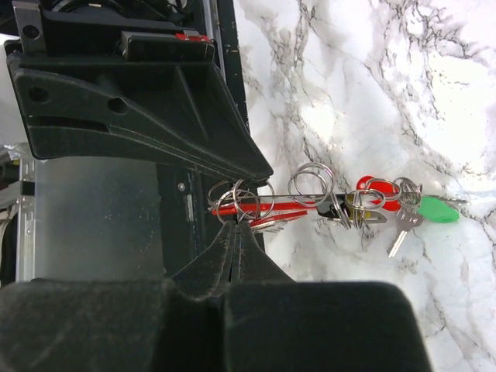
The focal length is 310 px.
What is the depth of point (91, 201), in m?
0.534
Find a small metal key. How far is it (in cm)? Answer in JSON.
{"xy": [408, 218], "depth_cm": 26.7}
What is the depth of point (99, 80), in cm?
14.9
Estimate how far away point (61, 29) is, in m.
0.144
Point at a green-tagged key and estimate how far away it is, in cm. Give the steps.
Position in the image: (435, 209)
Endpoints: (433, 221), (443, 202)
Span in pixels = sqrt((443 - 433)**2 + (221 - 202)**2) = 21 px
Real span ~ 1.7 cm
Distance = focal length * real span / span in pixels = 310 * 1.7 / 21 = 25.1 cm
